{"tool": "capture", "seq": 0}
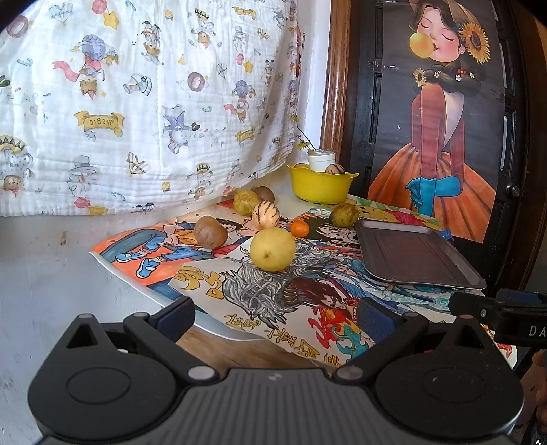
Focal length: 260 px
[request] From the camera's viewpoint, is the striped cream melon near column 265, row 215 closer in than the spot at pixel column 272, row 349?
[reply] No.
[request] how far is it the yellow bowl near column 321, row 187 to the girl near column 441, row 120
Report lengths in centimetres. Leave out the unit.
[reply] 66.8
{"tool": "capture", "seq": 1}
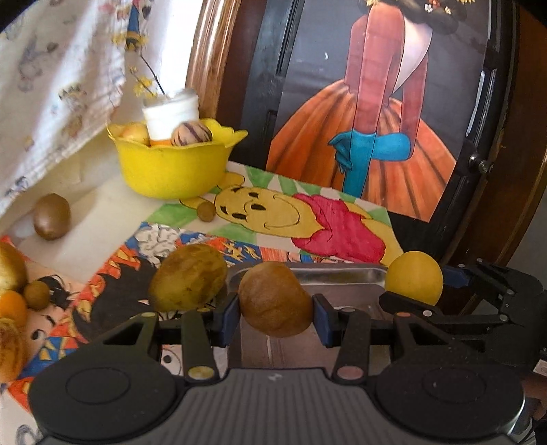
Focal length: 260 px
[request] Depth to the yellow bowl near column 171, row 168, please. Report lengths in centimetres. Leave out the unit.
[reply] 29.3
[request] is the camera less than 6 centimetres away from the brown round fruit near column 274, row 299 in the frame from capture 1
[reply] No.
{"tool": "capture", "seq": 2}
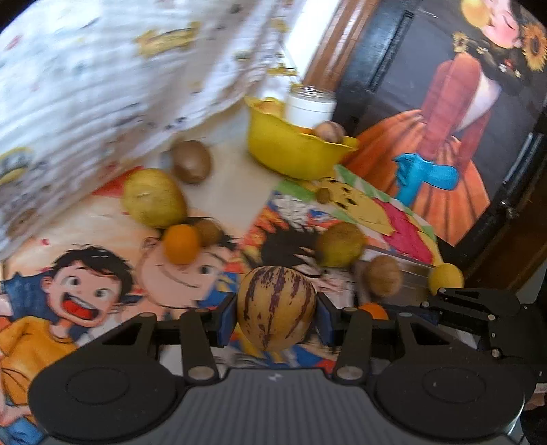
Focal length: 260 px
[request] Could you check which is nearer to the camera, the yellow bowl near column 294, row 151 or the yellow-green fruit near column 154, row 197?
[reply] yellow-green fruit
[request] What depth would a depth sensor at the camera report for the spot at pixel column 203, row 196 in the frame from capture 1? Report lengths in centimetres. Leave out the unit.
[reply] 39.0
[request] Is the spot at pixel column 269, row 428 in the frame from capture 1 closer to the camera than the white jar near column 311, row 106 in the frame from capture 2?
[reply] Yes.
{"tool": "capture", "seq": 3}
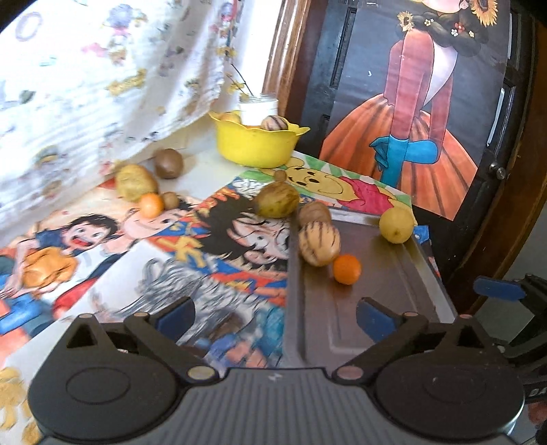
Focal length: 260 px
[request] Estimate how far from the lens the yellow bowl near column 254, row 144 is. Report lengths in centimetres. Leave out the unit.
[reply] 46.1
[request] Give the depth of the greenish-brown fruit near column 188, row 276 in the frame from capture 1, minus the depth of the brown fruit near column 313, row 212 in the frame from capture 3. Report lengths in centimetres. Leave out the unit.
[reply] -14.5
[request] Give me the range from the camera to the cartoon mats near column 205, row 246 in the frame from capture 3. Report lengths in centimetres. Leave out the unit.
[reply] 28.2
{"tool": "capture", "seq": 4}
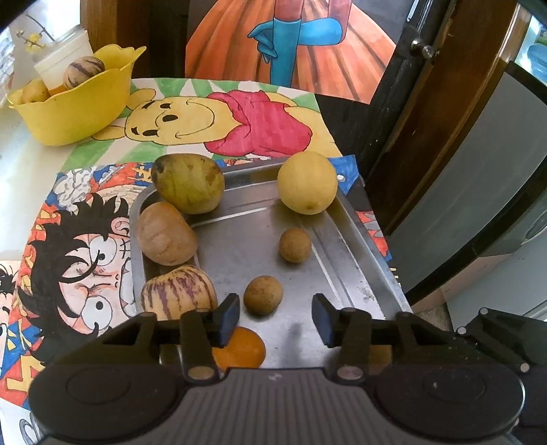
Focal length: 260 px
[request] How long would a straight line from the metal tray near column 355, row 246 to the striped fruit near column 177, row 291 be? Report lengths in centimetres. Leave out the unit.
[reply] 15.7
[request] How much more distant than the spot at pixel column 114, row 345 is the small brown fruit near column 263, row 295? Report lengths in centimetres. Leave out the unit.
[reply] 11.0
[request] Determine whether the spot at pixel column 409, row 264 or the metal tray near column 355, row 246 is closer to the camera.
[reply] metal tray near column 355, row 246
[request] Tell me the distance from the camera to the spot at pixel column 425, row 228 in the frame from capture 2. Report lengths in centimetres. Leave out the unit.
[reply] 53.9
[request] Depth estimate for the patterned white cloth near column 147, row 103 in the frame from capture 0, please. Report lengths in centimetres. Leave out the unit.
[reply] 28.0
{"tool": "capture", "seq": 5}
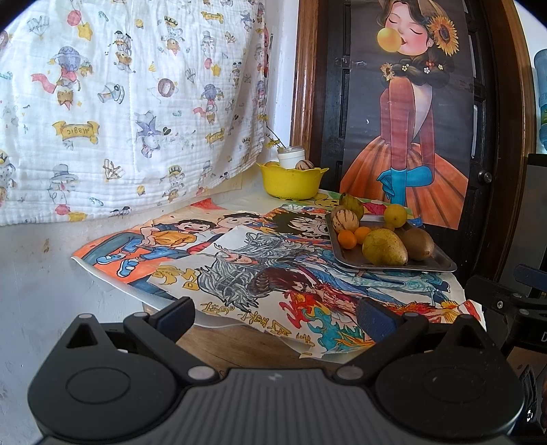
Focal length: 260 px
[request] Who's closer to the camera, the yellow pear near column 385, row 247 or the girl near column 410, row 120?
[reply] yellow pear
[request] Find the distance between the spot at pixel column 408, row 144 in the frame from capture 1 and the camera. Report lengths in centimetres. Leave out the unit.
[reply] 64.3
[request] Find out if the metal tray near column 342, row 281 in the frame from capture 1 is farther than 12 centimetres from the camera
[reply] Yes.
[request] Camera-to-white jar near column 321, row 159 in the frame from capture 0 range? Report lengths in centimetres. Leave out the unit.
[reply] 67.3
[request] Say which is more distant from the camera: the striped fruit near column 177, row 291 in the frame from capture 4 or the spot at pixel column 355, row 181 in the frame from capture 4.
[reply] spot at pixel column 355, row 181 in the frame from capture 4
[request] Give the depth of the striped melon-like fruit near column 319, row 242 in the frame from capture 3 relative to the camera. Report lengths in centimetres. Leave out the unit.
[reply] 27.0
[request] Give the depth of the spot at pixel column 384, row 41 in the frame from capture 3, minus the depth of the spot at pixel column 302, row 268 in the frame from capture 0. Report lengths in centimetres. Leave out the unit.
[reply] 26.1
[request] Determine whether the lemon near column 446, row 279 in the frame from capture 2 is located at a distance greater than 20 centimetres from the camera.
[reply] Yes.
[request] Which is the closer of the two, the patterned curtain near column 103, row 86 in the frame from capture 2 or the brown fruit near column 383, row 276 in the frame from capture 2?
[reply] patterned curtain
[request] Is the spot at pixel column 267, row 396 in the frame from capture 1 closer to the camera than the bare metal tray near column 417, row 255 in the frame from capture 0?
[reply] Yes.
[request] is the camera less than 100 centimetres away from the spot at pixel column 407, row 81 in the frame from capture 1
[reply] Yes.
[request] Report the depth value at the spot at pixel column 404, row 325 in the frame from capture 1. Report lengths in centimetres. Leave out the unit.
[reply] 8.3
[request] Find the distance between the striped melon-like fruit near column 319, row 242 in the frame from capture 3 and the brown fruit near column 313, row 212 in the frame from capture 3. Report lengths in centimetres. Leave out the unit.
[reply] 6.8
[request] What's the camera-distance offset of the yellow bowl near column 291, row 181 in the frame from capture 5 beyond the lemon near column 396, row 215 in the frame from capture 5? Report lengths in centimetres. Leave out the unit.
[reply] 18.4
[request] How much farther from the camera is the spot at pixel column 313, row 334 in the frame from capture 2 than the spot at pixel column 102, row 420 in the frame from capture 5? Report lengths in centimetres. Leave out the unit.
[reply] 17.8
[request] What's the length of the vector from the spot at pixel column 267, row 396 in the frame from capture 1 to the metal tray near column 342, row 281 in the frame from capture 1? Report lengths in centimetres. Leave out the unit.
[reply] 23.0
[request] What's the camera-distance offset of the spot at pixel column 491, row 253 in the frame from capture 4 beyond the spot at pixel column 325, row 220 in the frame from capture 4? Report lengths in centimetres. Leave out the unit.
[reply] 24.7
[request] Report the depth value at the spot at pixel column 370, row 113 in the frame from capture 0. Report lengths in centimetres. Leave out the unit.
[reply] 91.8
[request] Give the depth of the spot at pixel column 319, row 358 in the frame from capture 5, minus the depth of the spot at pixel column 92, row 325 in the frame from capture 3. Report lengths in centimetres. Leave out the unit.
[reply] 10.3
